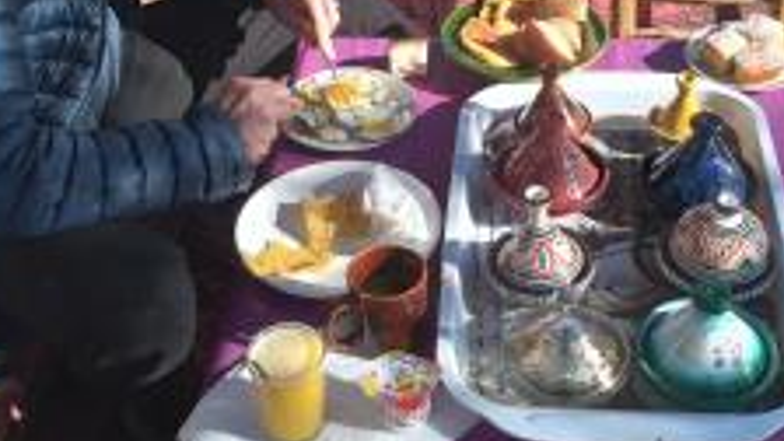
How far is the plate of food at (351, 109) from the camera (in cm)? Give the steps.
Opposite edges: (293, 115), (416, 115)
Actual size ≈ 25.1 cm
Size in the image = 416 - 293 = 123 px
Focal length ≈ 1230 px
Depth = focal length · actual size / size in the image = 1230 · 25.1 / 123 = 251.0 cm
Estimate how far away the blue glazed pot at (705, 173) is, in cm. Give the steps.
Opposite edges: (645, 191), (748, 169)
Actual size ≈ 18.7 cm
Size in the image = √((748 - 645)² + (191 - 169)²) = 105 px
Depth = focal length · actual size / size in the image = 1230 · 18.7 / 105 = 219.1 cm
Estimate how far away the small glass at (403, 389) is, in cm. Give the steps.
Opposite edges: (359, 382), (437, 382)
Actual size ≈ 12.0 cm
Size in the image = 437 - 359 = 78 px
Depth = focal length · actual size / size in the image = 1230 · 12.0 / 78 = 189.2 cm
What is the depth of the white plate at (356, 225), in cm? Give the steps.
Opposite edges: (244, 268), (427, 186)
Actual size ≈ 37.1 cm
Size in the image = √((427 - 244)² + (268 - 186)²) = 201 px
Depth = focal length · actual size / size in the image = 1230 · 37.1 / 201 = 227.0 cm
